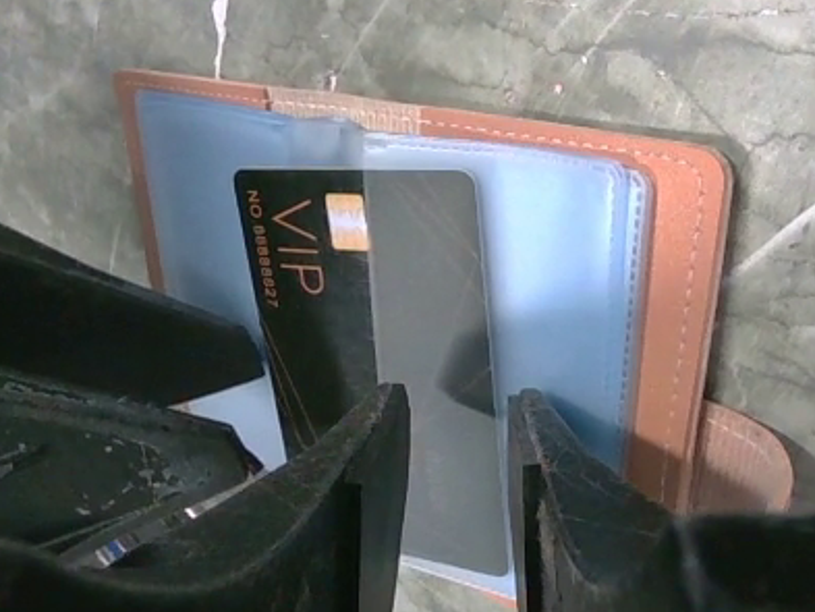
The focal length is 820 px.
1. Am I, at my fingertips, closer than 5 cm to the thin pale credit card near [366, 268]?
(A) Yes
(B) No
A
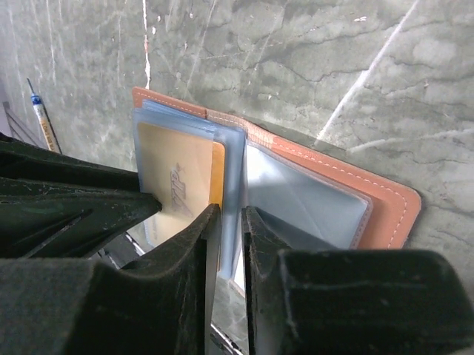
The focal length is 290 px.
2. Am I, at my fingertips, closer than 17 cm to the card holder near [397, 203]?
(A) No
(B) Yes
B
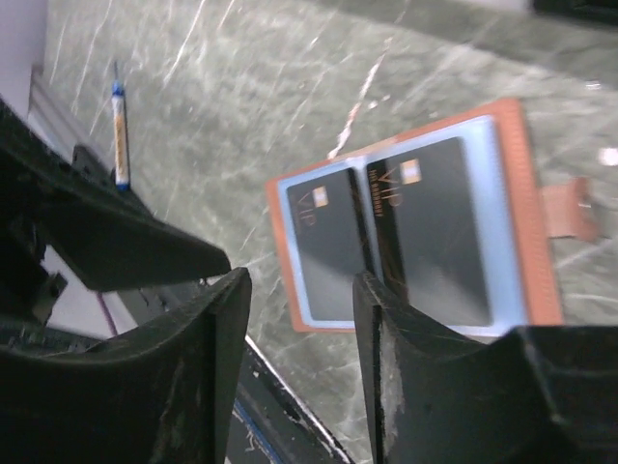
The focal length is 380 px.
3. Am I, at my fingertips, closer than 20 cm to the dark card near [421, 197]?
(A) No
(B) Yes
B
